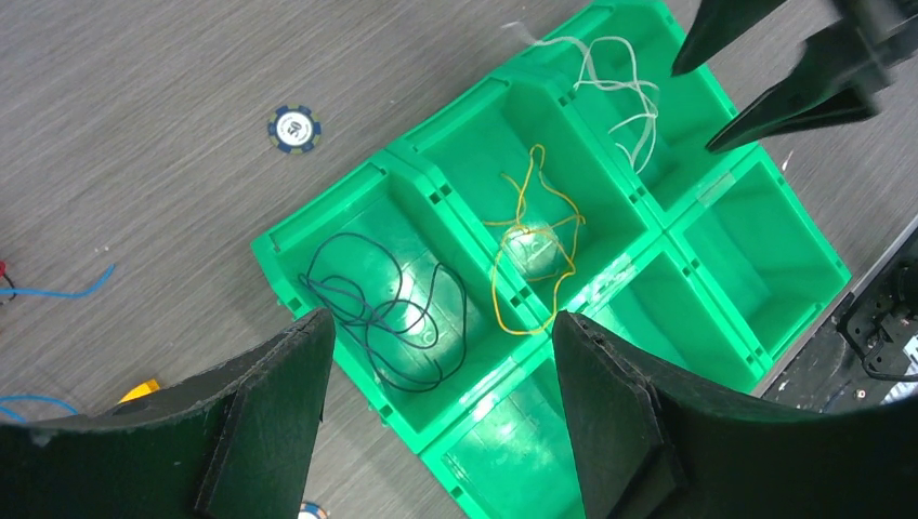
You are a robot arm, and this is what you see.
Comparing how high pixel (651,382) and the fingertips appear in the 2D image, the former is lower.
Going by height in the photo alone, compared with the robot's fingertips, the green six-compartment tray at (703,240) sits higher.
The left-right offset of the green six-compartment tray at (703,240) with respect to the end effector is 239 millimetres right.
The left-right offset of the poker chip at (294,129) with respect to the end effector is 126 millimetres left.
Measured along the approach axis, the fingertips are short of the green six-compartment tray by 220 millimetres.
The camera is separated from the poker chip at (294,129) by 370 millimetres.
